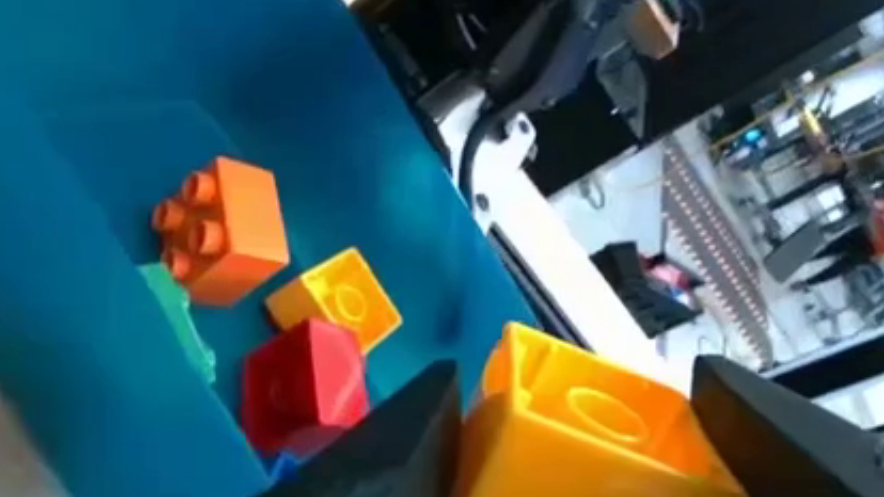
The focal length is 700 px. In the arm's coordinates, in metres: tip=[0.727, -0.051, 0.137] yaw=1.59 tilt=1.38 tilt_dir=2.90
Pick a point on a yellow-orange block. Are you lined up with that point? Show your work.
Yellow-orange block: at (592, 457)
Where the gripper would land if lowered vertically: (559, 396)
Offset right in the picture ≈ -0.010 m (as if seen from straight overhead; perspective puts the point's pixel right of the landing spot)
Offset up in the picture ≈ -0.022 m
Picture right, in the arm's axes = (cos(yaw), sin(yaw)) = (cos(1.59), sin(1.59)) = (-0.019, 1.000)
Picture up, in the arm's axes = (-sin(yaw), cos(yaw)) = (-1.000, -0.019)
Move = offset right * picture right + offset up * picture up = -0.010 * (-0.019, 1.000) + (-0.022) * (-1.000, -0.019) = (0.022, -0.010) m
Target = tip + move = (0.727, -0.051) + (0.022, -0.010) = (0.749, -0.061) m
Distance to move = sqrt(0.022^2 + (-0.010)^2) = 0.024 m
Lined up (within 0.02 m)? 0.024 >= 0.02, so no
